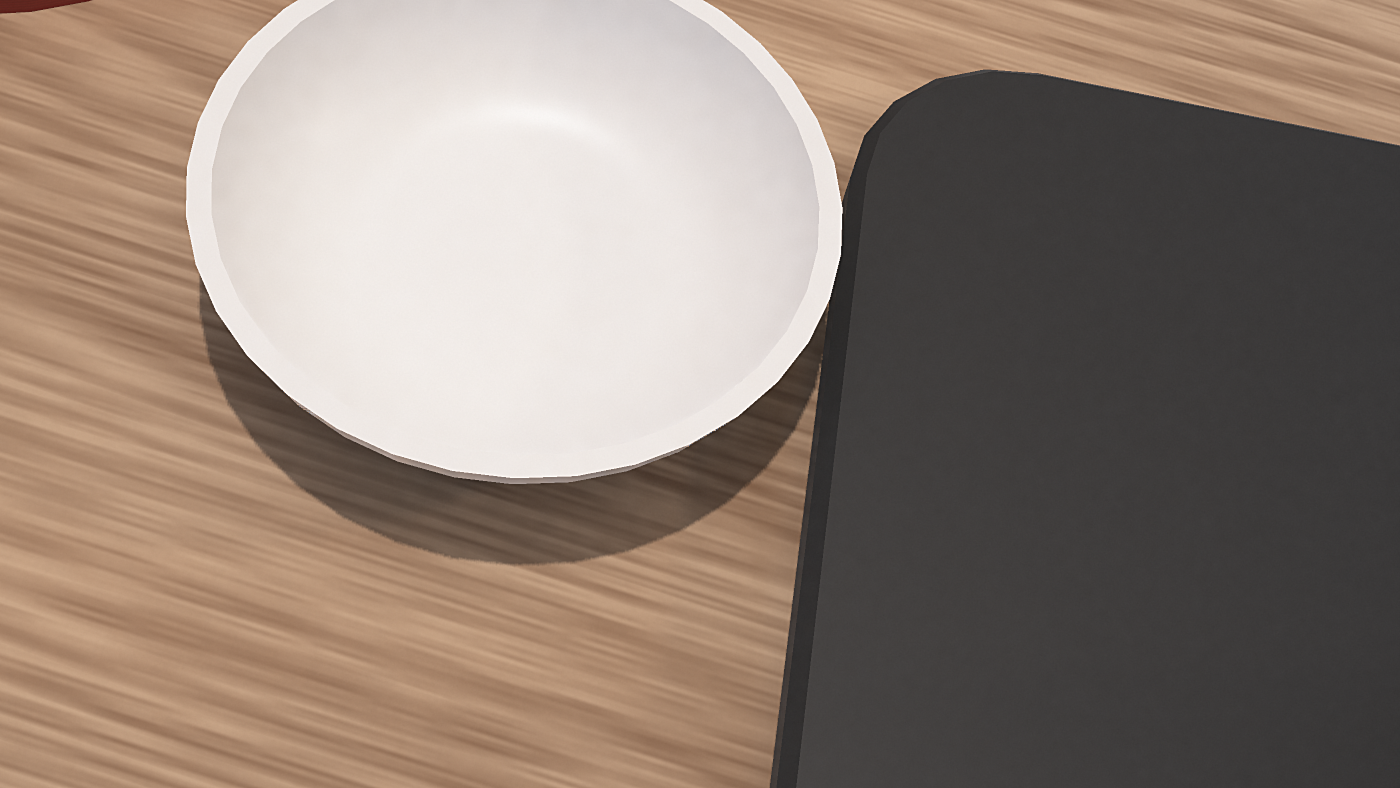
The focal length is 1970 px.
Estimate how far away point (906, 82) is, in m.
0.29
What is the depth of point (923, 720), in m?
0.23
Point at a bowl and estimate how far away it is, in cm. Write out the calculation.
Position in the image: (514, 226)
Opposite edges: (191, 242), (840, 242)
Size in pixels = 840 − 191 = 649 px
True size ≈ 8.0 cm
Depth = focal length × true size ÷ size in pixels = 1970 × 8.0 ÷ 649 = 24.3 cm
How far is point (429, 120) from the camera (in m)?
0.27
